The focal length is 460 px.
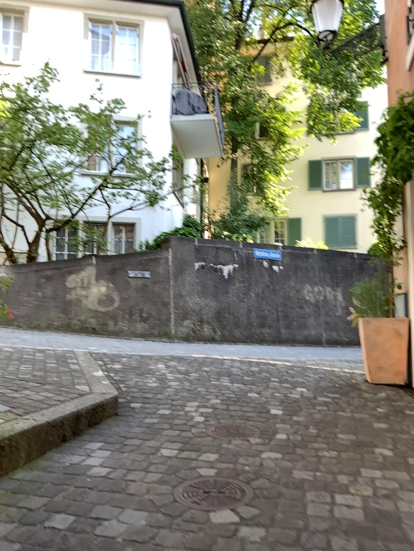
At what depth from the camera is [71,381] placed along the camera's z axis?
121 inches

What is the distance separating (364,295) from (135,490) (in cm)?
350

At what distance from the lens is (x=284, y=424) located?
8.77 feet

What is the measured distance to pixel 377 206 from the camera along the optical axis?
15.0ft

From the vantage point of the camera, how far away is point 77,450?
2217mm

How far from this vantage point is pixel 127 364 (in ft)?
14.7

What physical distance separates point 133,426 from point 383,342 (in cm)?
274

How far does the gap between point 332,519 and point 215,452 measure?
761mm

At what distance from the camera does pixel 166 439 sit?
238cm

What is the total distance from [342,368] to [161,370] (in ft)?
6.45

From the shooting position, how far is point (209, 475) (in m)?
1.91

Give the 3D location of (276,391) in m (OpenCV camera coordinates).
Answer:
(0.52, 0.91, 3.53)

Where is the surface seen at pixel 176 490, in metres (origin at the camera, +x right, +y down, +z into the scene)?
(-0.12, 0.83, 1.76)

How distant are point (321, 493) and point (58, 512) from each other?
959mm

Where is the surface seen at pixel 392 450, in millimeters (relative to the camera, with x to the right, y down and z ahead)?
(906, 865, 2252)

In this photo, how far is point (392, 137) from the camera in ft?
12.6

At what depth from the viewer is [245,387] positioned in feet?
12.0
